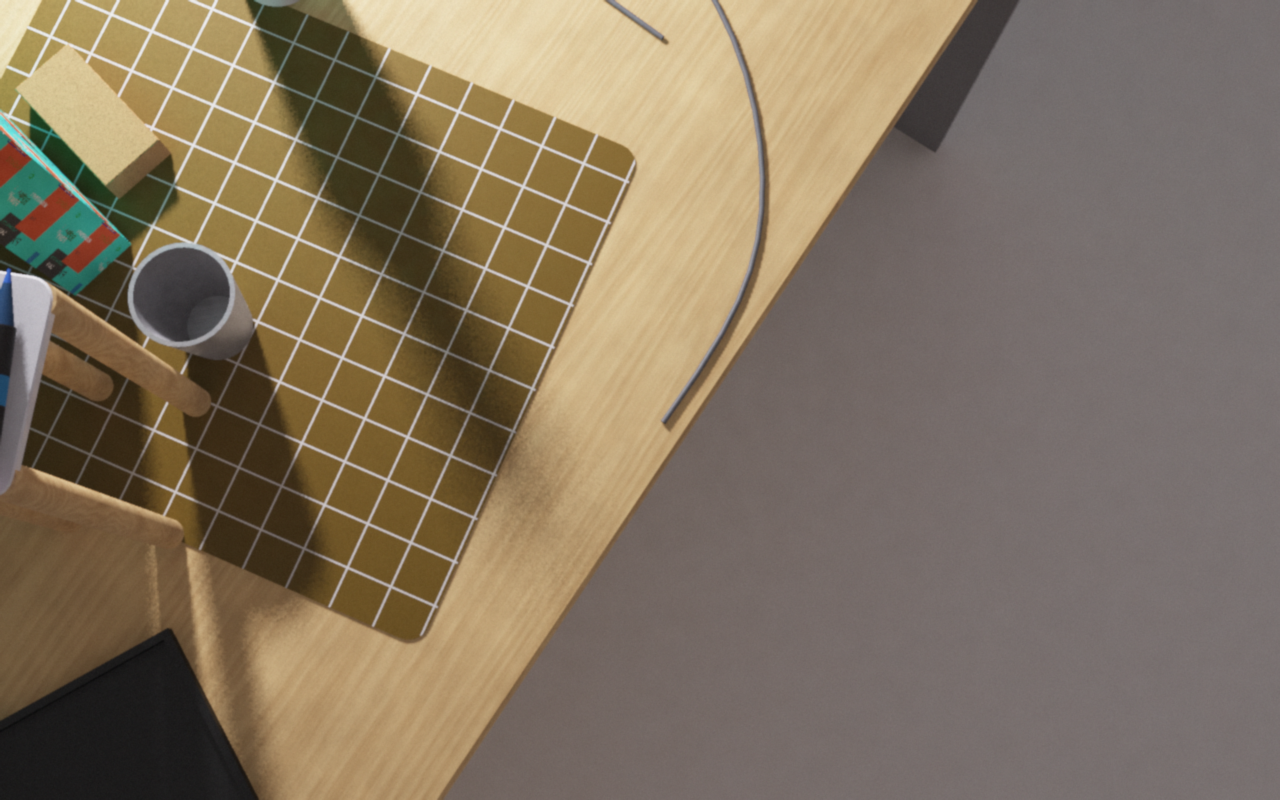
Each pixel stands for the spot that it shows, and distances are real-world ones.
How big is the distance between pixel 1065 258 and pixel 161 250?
1270 millimetres

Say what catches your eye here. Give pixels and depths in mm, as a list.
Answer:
- box [93,121]: 1117 mm

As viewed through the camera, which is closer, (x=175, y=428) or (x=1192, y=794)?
(x=175, y=428)

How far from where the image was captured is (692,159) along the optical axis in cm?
114.4

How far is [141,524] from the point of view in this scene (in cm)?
100.7

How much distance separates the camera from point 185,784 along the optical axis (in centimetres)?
106.9

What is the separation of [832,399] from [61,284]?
3.528ft

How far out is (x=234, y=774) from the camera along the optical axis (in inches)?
41.86

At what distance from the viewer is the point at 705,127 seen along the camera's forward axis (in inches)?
45.21

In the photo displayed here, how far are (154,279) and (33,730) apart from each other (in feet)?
1.00

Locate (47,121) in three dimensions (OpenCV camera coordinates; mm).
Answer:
(-400, -188, 1117)

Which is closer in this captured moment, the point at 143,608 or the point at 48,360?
the point at 48,360

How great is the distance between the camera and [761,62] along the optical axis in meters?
1.16

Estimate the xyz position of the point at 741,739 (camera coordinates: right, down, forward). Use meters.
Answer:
(0.117, 0.392, 1.908)

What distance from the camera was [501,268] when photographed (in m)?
1.13

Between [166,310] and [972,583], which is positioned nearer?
[166,310]

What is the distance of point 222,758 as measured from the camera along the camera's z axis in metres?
1.07

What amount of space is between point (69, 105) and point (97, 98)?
0.063ft
